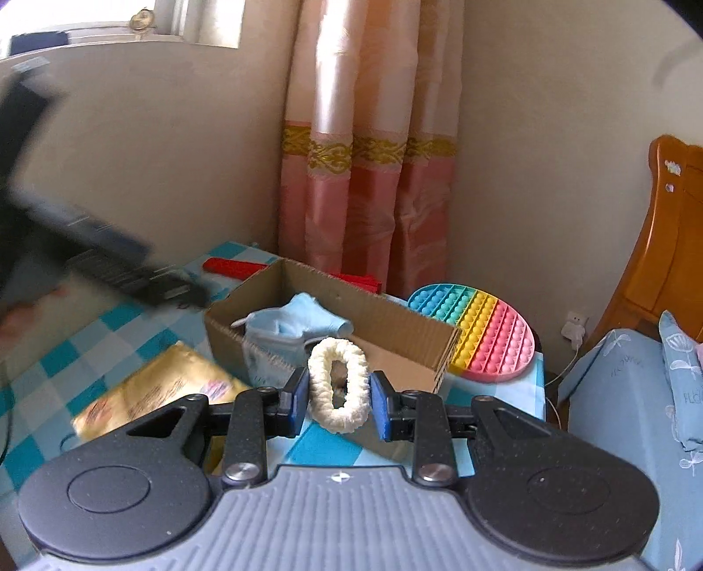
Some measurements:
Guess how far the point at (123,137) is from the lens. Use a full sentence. The picture puts the point at (123,137) at a depth of 30.9 centimetres.
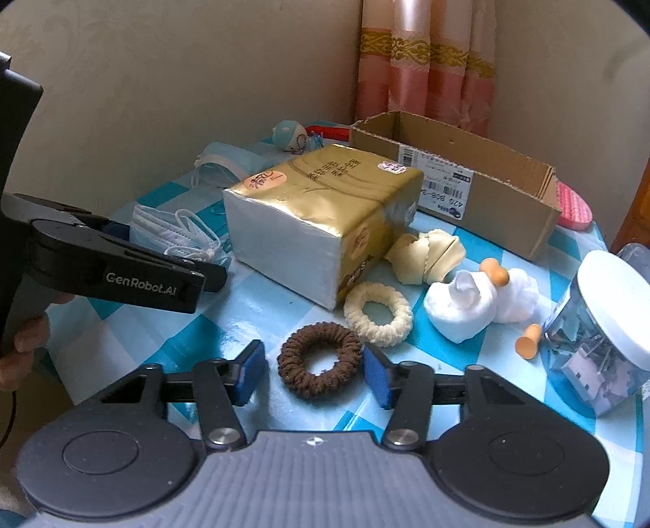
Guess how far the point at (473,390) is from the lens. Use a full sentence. The picture puts the point at (473,390) at a depth of 7.4 centimetres.
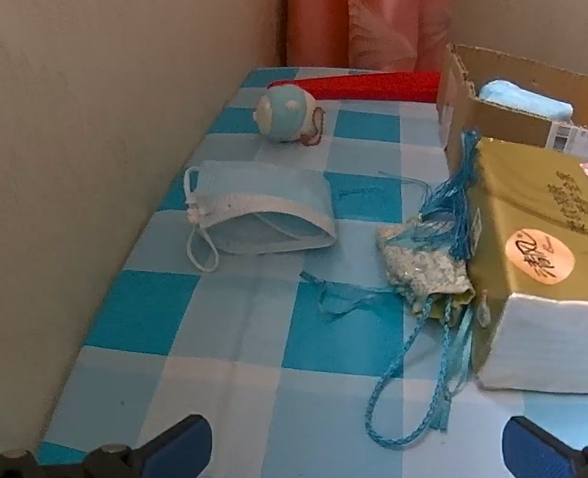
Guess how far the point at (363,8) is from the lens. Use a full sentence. The picture puts the point at (363,8) at a depth of 52.9 centimetres.
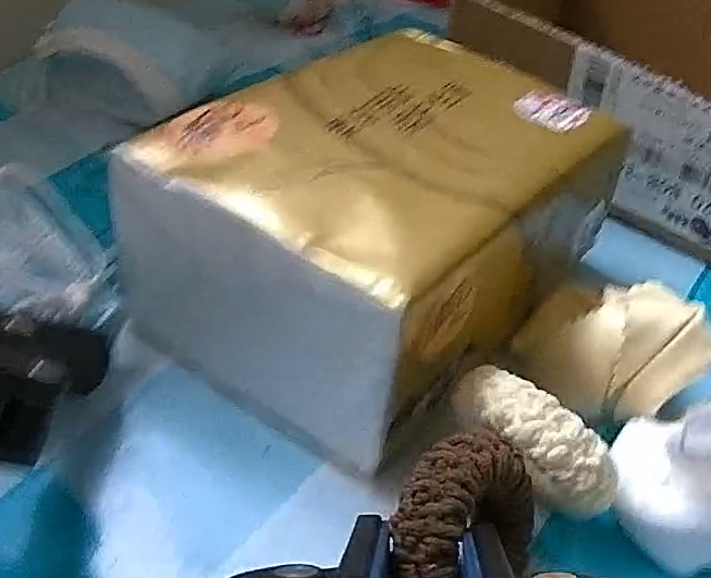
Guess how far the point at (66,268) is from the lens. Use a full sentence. The picture puts the point at (66,268) at a depth of 20.4 centimetres.
